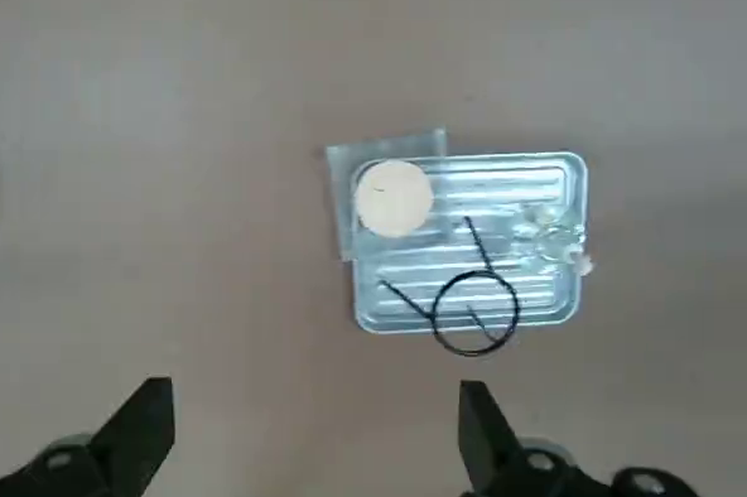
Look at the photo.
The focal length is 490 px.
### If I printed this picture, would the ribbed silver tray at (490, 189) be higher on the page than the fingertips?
yes

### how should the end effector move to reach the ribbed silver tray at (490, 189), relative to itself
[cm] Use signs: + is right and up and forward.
(16.1, 4.5, 39.5)

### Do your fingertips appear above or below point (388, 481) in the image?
above

